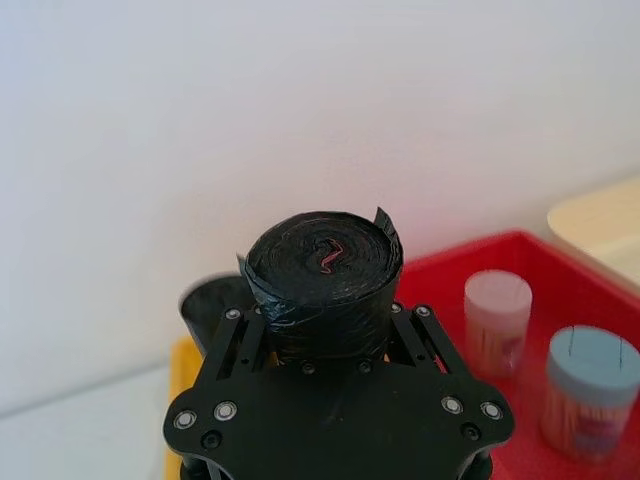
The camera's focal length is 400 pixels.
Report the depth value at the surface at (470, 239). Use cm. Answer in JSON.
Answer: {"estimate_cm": 47}
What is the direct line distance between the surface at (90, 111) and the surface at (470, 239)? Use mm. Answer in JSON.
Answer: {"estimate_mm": 407}
